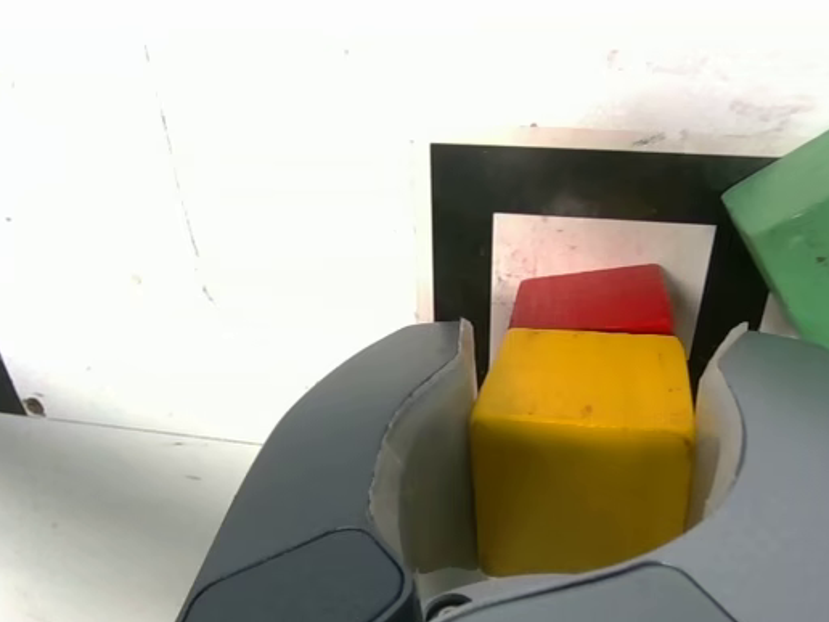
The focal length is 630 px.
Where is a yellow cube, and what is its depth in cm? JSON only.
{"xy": [585, 486], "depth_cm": 11.4}
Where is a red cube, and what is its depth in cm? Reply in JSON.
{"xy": [617, 298], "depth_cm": 16.2}
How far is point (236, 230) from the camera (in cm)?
19.5
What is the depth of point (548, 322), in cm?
15.3
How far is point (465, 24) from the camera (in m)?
0.157
